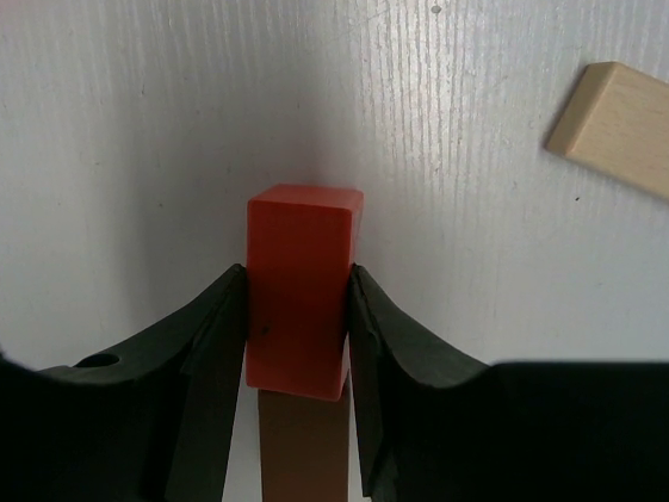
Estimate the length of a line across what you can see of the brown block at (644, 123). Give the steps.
Actual size ≈ 3.0 cm
Edges: (621, 181), (662, 83)
Size in the image = sqrt((662 - 621)^2 + (181 - 83)^2) = 106 px
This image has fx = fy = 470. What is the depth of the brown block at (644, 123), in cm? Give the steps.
Depth = focal length * actual size / size in the image = 470 * 3.0 / 106 = 13.3 cm
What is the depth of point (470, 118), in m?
0.15
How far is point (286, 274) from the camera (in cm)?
13.2
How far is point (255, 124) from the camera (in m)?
0.15
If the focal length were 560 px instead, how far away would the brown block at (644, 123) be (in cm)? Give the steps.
Depth = focal length * actual size / size in the image = 560 * 3.0 / 106 = 15.8 cm
